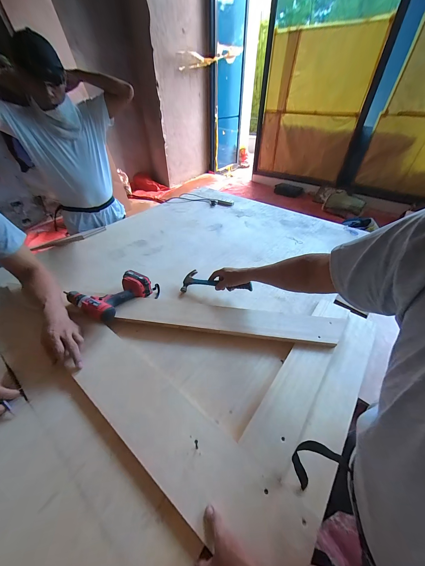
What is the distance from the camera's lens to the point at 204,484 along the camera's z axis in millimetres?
413

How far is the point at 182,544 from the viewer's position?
1.226ft

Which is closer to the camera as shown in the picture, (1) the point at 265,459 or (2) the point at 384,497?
(2) the point at 384,497

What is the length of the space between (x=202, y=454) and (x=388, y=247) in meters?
0.513

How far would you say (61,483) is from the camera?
431 mm

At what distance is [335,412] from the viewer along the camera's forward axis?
0.521m

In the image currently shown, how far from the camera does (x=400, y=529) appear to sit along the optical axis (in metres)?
0.221

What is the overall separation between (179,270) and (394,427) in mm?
808

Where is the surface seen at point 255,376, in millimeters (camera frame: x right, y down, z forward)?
(119, 259, 596)

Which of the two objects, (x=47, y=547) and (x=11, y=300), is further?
(x=11, y=300)

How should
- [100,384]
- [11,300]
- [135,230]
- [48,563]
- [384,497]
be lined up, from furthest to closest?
[135,230], [11,300], [100,384], [48,563], [384,497]

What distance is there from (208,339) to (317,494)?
40.6 centimetres

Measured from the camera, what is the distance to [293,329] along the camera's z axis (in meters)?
0.665

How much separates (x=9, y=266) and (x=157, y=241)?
577 mm

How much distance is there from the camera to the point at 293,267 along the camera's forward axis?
0.525 metres

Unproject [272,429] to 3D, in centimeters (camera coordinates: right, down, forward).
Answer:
(14.0, 33.8, 49.5)

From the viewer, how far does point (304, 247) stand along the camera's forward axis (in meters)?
1.058

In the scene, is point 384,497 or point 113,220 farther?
point 113,220

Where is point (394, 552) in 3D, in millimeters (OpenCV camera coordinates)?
(195, 289, 230)

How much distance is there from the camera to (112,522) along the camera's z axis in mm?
398

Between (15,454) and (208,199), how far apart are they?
4.721 ft

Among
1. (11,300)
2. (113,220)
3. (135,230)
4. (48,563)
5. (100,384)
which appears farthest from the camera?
(113,220)

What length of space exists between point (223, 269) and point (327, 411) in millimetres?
500
